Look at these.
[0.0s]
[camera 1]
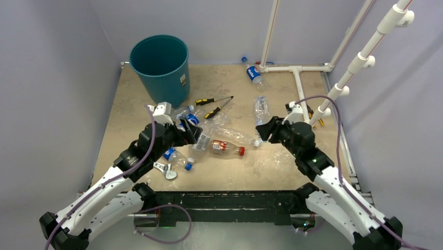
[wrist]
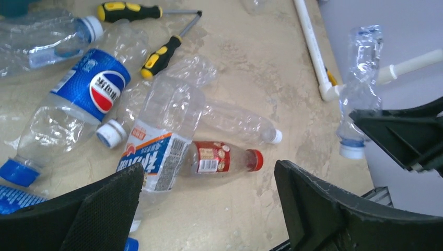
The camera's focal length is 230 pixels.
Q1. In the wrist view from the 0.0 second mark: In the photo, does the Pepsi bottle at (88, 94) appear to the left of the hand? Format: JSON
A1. {"result": true}

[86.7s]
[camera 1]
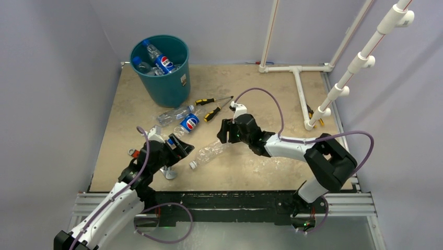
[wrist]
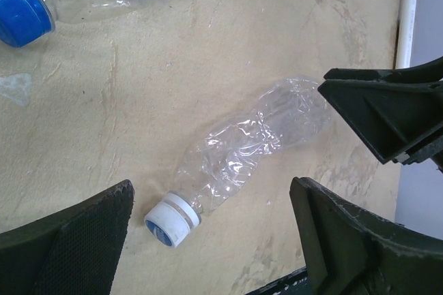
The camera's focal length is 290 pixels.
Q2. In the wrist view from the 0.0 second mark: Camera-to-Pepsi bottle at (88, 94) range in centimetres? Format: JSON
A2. {"result_cm": 25.4}

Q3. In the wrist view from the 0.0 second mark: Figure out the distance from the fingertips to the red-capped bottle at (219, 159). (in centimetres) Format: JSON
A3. {"result_cm": 18.5}

